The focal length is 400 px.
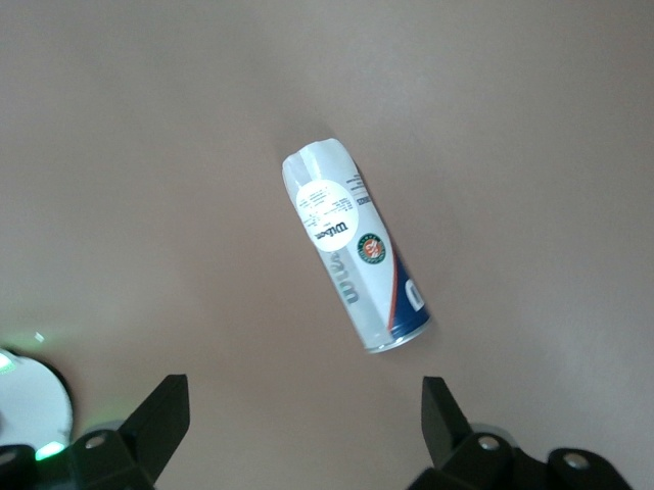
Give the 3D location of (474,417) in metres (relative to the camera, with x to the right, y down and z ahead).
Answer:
(0.161, 0.188, 0.440)

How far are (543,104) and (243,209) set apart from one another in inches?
13.43

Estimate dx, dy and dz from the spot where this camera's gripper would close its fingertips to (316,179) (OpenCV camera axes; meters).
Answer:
(-0.003, -0.130, 0.218)

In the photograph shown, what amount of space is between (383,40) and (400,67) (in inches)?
1.34

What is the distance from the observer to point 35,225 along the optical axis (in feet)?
1.86

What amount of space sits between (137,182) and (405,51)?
0.37 metres

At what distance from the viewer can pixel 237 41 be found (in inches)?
17.99

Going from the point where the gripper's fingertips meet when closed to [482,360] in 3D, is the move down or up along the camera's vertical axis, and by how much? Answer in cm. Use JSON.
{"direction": "down", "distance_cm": 5.9}

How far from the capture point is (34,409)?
0.55 m

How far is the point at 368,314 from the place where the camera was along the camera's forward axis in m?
0.39

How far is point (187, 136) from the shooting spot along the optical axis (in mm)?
489

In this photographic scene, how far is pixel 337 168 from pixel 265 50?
182 millimetres

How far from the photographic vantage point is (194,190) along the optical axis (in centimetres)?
49.6

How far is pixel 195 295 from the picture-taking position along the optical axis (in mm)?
513

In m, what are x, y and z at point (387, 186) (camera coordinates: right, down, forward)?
(0.063, -0.069, 0.434)

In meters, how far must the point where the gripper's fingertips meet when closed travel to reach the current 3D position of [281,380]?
0.35

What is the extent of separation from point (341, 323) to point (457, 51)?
0.32m

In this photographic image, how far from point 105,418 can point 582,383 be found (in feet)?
2.06

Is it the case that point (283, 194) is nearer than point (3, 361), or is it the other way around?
point (283, 194)

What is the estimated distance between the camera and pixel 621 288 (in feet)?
1.27

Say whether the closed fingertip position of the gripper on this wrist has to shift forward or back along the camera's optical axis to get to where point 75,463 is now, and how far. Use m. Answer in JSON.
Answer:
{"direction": "back", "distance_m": 0.068}

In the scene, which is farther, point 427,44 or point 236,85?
point 236,85

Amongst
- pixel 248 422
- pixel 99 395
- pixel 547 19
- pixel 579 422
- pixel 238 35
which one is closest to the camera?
pixel 547 19

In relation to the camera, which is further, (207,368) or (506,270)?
(207,368)

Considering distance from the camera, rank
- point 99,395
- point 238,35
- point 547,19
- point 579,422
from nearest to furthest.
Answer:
point 547,19
point 579,422
point 238,35
point 99,395

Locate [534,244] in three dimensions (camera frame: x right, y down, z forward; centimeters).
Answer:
(20.9, -0.5, 40.2)

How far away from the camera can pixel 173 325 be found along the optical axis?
20.79 inches
